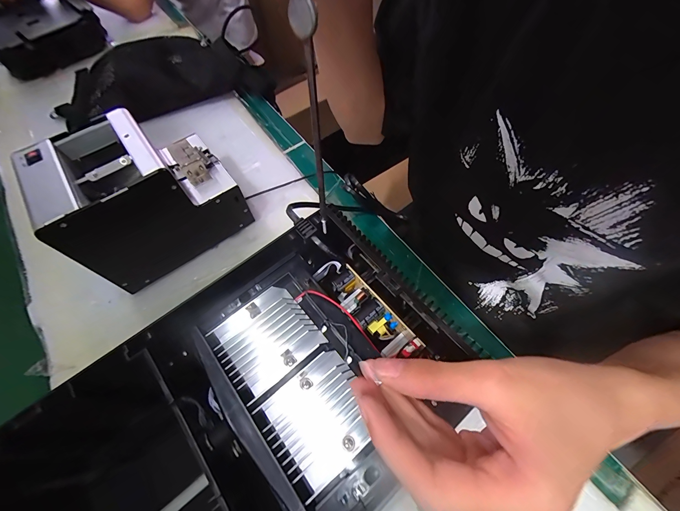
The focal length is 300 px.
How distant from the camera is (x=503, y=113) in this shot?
0.774 ft

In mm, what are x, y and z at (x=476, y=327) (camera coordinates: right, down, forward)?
(161, 85, 358)

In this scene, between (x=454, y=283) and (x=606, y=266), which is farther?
(x=454, y=283)

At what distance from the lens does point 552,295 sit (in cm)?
29.1

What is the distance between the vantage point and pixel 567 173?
8.72 inches

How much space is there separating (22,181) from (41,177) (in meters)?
0.016

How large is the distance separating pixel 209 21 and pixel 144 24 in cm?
27.6

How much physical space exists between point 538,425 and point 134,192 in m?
0.354

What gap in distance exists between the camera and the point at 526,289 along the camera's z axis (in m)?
0.317

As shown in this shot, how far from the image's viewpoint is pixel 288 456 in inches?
7.95

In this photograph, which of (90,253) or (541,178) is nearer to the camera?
(541,178)

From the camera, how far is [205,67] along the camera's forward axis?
0.532m

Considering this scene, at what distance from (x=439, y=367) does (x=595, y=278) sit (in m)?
0.179

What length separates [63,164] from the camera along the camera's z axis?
33.4cm

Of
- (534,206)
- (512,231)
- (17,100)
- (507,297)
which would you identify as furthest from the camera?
(17,100)

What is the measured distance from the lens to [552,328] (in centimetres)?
31.4

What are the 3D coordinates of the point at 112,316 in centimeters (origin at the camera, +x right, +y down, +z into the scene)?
(-28.5, 7.6, 37.9)

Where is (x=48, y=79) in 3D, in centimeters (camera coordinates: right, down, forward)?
(-58.8, -35.5, 61.0)

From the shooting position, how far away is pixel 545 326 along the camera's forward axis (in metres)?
0.321

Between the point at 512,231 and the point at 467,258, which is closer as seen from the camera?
the point at 512,231

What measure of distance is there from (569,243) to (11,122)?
925 millimetres

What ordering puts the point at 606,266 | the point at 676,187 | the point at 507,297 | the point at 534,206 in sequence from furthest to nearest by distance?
1. the point at 507,297
2. the point at 534,206
3. the point at 606,266
4. the point at 676,187

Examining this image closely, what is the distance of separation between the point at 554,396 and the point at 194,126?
1.983 ft
